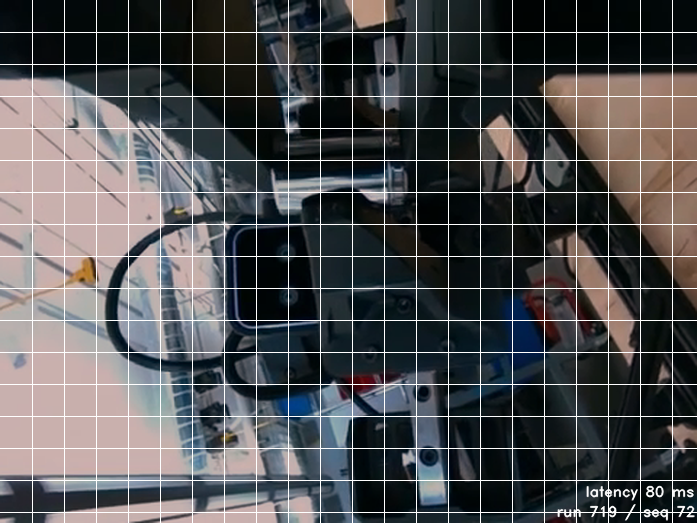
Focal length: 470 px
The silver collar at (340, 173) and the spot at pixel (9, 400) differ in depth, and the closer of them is the silver collar at (340, 173).
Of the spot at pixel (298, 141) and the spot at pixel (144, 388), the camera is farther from the spot at pixel (144, 388).
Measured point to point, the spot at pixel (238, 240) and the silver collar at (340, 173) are 11.9 cm apart.
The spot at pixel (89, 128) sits 401.5 cm from the camera.
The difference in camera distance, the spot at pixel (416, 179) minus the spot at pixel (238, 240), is -11.0 cm.
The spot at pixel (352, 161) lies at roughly 9.3 cm from the camera.
